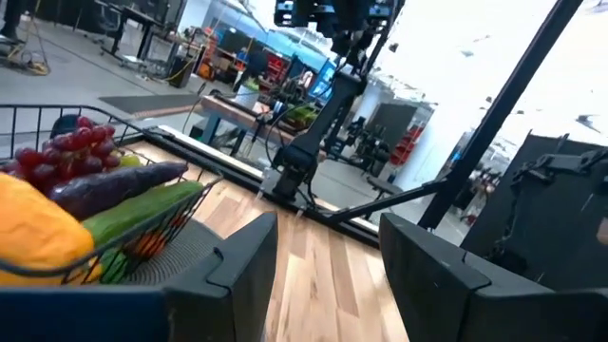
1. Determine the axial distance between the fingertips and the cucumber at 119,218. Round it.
Approximately 18 cm
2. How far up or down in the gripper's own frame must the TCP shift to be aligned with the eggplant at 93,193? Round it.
Down 6 cm
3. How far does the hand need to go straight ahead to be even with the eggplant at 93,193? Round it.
Approximately 18 cm
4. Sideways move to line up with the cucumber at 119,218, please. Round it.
Left 20 cm
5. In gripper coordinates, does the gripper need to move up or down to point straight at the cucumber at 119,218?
Down
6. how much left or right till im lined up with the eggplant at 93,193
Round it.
Left 22 cm
